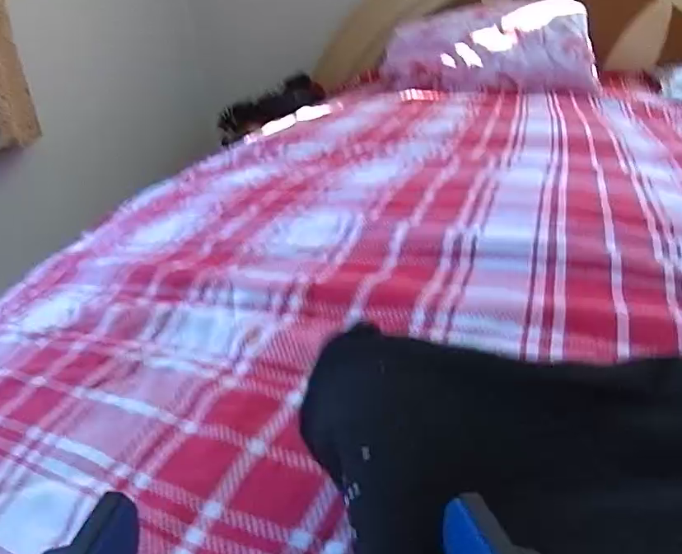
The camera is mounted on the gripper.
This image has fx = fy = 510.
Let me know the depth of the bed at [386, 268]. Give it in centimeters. Roughly 36.2 centimeters
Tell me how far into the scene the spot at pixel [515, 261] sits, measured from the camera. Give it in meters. Roughly 0.345 meters
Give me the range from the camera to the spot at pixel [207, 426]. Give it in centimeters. Roughly 23.1 centimeters
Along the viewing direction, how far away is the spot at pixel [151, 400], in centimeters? Roughly 25.4 centimeters
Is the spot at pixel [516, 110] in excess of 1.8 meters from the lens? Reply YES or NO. NO
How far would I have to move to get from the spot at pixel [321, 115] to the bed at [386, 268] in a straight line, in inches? Roughly 29.4 inches
